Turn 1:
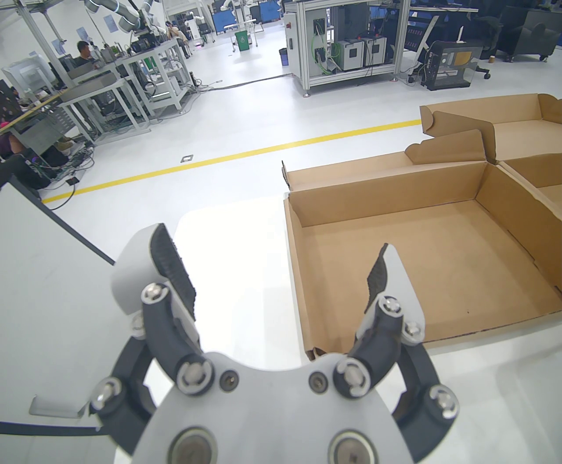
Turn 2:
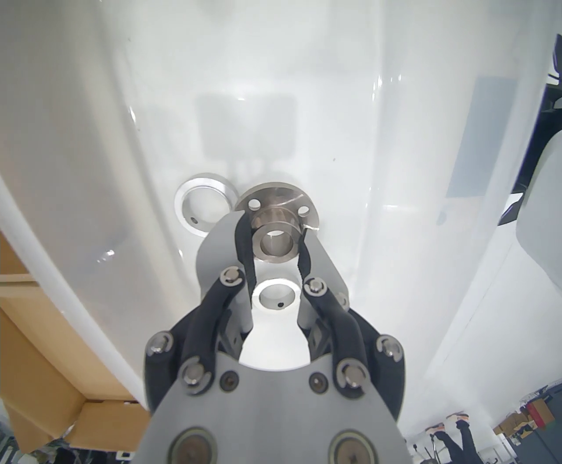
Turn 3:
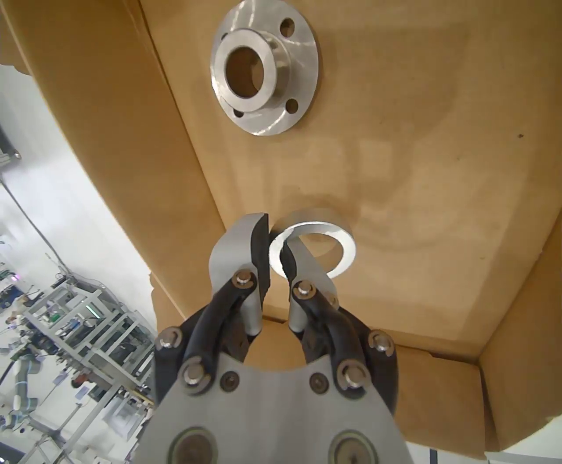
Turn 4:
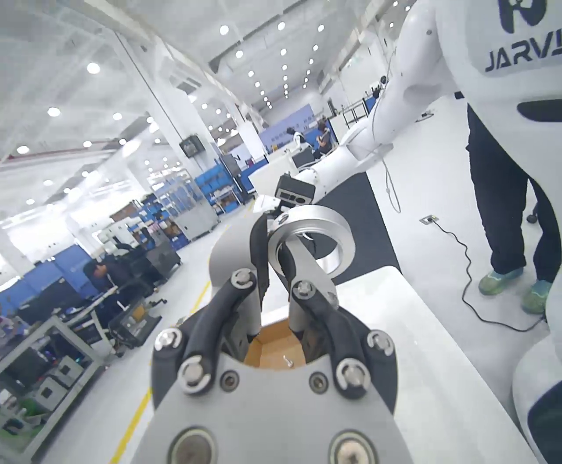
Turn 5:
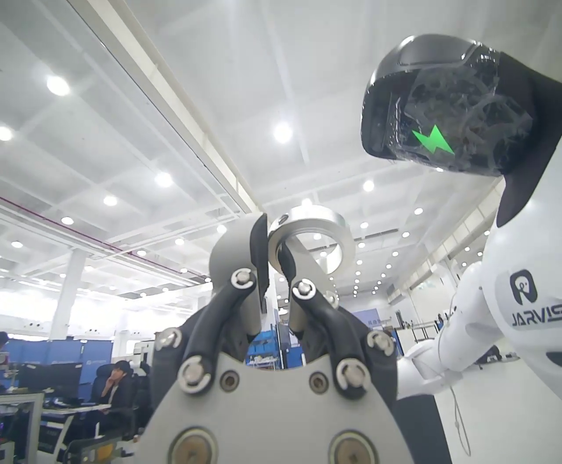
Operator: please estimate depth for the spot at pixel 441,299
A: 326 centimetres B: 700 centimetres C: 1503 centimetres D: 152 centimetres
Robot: B
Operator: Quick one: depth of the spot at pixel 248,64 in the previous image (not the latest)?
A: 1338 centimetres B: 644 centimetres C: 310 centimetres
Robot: B
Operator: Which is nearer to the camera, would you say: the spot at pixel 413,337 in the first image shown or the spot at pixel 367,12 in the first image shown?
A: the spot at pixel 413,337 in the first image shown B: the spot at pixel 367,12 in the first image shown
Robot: A
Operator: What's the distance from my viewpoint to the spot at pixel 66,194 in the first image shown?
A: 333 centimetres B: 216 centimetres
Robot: B
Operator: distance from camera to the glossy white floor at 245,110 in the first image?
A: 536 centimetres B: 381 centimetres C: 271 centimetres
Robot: C
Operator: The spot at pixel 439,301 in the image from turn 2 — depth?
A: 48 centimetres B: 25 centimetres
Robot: B
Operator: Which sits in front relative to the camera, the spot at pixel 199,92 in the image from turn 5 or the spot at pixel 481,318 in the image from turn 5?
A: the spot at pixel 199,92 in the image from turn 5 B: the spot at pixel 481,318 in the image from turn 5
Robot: B
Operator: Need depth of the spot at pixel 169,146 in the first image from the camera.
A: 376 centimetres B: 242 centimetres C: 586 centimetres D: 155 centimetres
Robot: B
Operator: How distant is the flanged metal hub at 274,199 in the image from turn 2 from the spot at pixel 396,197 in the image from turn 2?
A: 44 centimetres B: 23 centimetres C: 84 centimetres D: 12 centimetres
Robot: D
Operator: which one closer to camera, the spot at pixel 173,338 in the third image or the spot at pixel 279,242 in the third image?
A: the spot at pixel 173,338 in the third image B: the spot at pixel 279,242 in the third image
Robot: A
